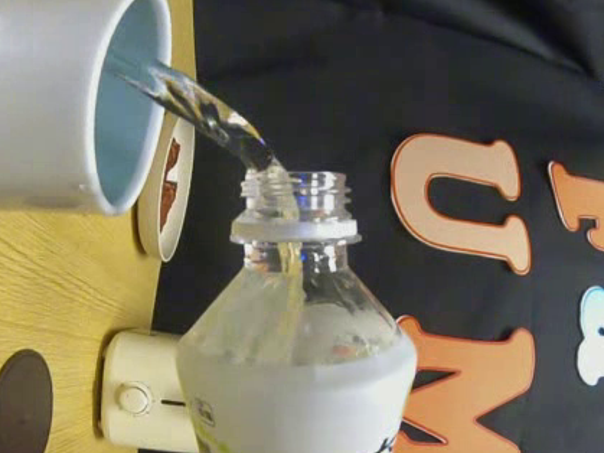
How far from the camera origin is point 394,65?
2.928 ft

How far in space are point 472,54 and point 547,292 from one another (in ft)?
2.044

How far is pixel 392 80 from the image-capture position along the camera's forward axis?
87.8 centimetres

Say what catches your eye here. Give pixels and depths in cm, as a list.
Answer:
- black cloth wall [518,23]: 92.7 cm
- small cream box [140,393]: 34.9 cm

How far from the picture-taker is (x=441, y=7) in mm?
911

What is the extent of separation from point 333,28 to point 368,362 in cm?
94.3

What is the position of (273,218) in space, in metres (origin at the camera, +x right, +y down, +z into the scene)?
(-0.006, -0.002, 0.099)

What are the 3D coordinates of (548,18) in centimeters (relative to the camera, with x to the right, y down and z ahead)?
(56.7, -57.4, 89.4)

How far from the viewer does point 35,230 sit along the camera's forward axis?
22.2cm

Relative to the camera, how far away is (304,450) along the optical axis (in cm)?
8.5

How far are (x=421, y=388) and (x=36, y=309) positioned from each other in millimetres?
587

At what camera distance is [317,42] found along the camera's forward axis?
0.868 m

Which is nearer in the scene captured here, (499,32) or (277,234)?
(277,234)

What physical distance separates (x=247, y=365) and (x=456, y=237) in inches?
29.37

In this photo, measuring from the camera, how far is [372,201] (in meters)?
0.771

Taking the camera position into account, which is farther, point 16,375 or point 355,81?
point 355,81

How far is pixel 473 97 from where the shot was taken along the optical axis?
0.921 m

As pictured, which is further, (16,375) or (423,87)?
(423,87)
